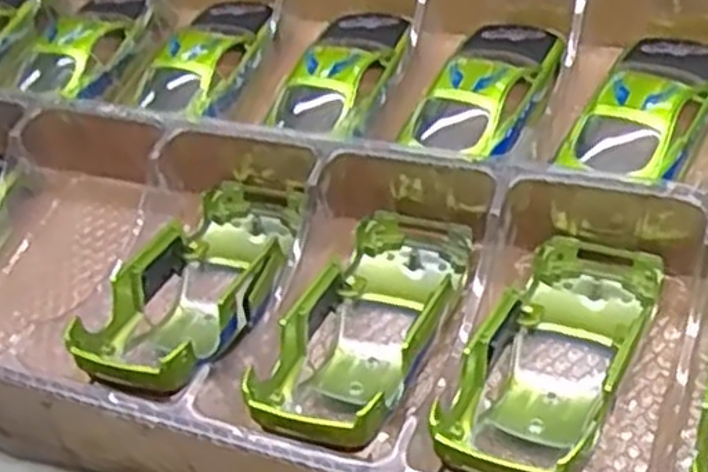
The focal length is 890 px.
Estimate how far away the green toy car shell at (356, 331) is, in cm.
36.0
